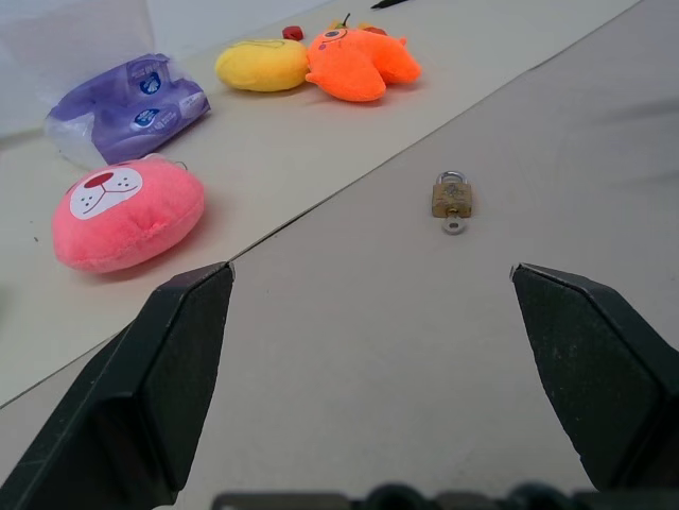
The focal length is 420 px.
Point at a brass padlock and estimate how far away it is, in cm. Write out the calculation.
Position in the image: (451, 199)
Edges: (433, 194), (471, 194)
Apparent size = 471 - 433 = 38 px
Real size ≈ 2.3 cm
Distance from the camera = focal length * real size / apparent size = 420 * 2.3 / 38 = 25.4 cm
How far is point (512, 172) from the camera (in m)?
0.28
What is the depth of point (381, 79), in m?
0.38
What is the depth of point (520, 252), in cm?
23.0
